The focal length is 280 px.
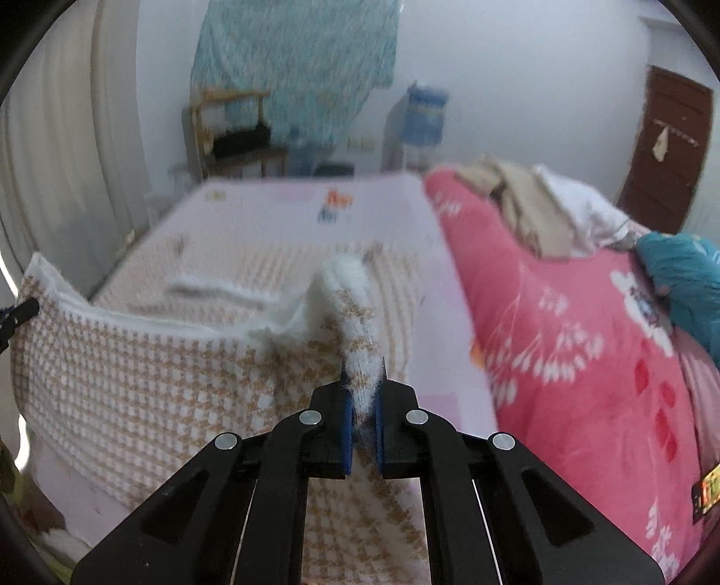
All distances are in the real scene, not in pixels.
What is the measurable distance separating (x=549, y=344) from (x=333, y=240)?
1.111 feet

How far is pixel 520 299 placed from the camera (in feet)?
1.032

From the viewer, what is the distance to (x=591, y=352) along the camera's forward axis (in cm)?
24.8

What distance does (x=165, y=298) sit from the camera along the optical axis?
0.265 m

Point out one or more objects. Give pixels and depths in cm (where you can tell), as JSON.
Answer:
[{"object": "teal garment", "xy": [684, 275]}, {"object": "red floral quilt", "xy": [563, 338], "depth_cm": 26.6}]

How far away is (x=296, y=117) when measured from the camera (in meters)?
1.427

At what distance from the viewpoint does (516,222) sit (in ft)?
1.411

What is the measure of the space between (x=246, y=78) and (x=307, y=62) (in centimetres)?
39.2

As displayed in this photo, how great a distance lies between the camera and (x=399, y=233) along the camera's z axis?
17.08 inches

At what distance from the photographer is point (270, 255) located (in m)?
0.335

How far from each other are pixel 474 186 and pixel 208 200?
0.590m

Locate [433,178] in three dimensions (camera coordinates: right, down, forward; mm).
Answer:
(157, -279, 606)

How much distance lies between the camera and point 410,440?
0.223 ft

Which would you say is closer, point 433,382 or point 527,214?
point 433,382

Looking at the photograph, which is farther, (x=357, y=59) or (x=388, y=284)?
(x=357, y=59)

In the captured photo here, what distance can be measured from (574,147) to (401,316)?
225.9 cm

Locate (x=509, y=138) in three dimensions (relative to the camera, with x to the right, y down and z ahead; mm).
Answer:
(947, -1055, 1456)

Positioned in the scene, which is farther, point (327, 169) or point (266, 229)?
point (327, 169)
